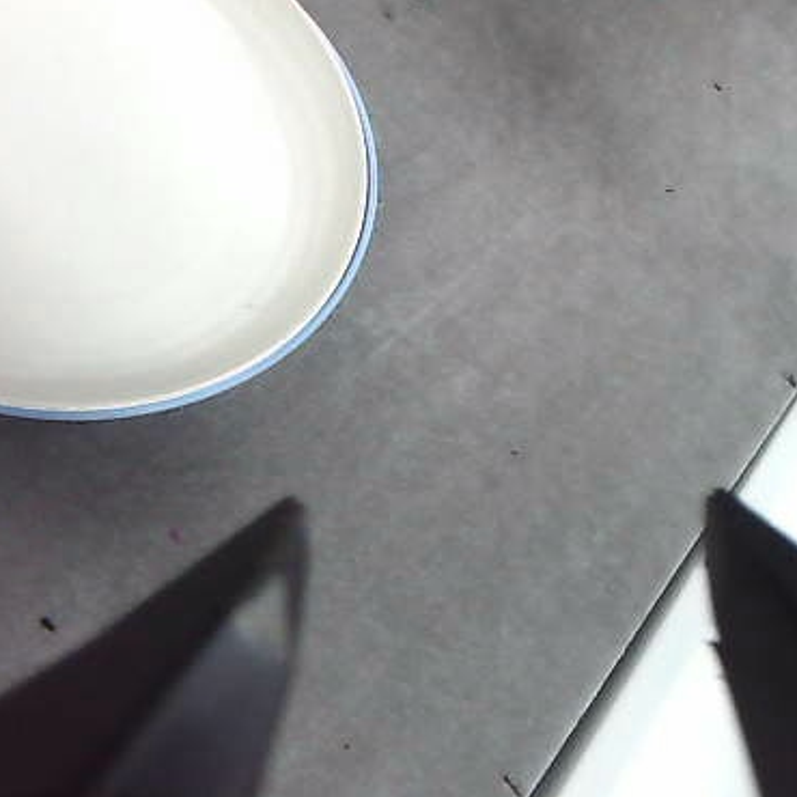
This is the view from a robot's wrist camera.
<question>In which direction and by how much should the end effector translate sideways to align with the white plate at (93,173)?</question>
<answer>5.2 in to the left</answer>
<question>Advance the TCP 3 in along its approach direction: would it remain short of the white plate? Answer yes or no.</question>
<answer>Yes</answer>
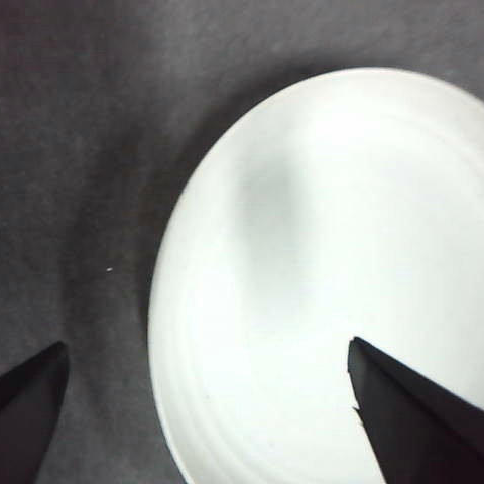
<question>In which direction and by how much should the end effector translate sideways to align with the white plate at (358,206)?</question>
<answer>2.6 in to the right</answer>
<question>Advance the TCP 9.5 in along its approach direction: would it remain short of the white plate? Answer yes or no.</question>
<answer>No</answer>
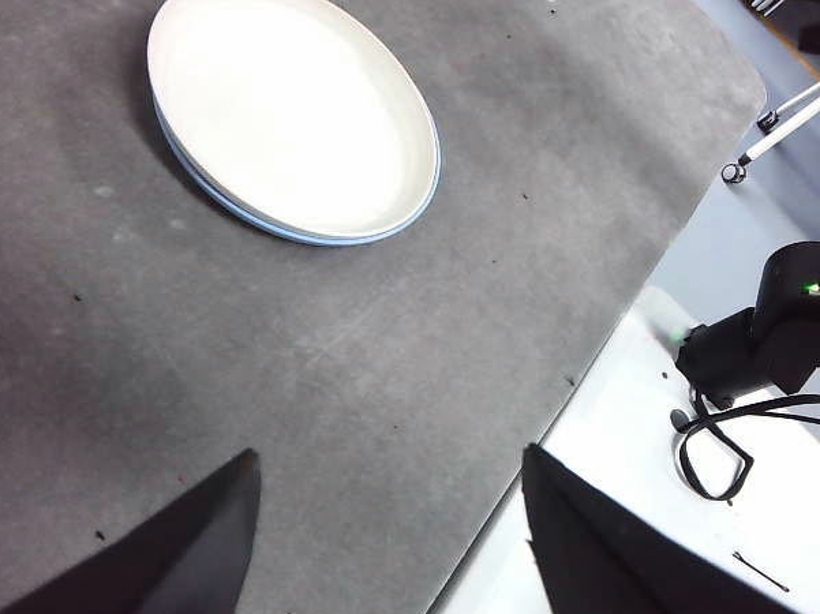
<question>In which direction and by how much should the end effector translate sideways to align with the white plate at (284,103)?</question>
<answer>3.1 in to the left</answer>
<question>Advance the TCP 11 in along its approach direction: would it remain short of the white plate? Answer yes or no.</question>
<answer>Yes</answer>
